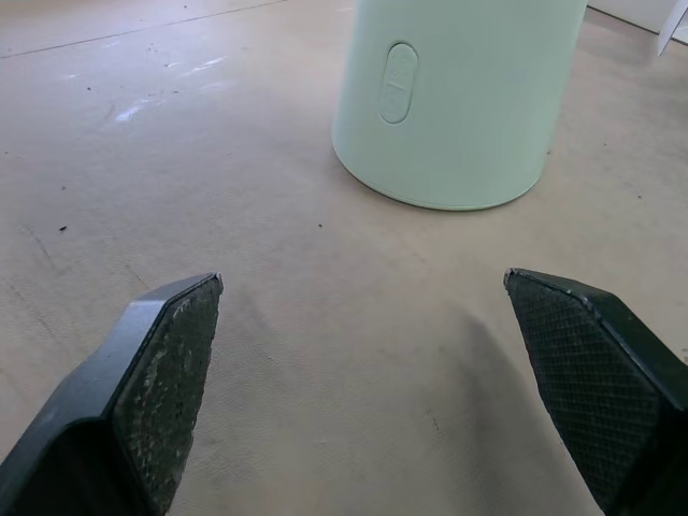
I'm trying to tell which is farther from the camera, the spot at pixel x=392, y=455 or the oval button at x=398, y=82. The oval button at x=398, y=82
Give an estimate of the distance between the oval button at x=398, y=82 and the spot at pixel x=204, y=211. Roughly 7.2 cm
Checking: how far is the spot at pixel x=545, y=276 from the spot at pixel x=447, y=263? Roughly 3.5 cm
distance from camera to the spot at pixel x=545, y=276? Roughly 9.4 cm
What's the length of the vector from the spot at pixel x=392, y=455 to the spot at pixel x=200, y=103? Roughly 16.1 cm
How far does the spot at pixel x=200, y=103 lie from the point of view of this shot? Roughly 18.3 cm
